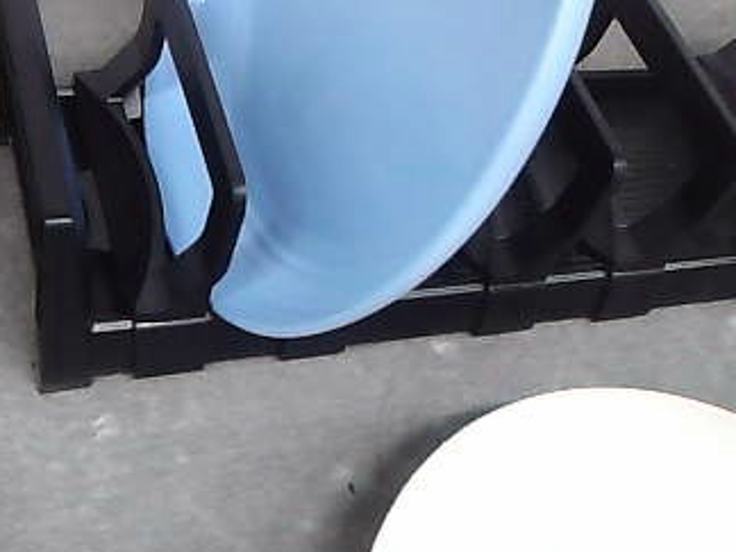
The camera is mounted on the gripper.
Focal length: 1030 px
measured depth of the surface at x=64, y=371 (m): 0.32
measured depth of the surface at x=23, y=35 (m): 0.31
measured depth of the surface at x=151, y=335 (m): 0.32
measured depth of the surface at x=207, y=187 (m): 0.36
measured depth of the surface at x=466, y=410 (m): 0.36
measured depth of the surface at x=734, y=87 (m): 0.46
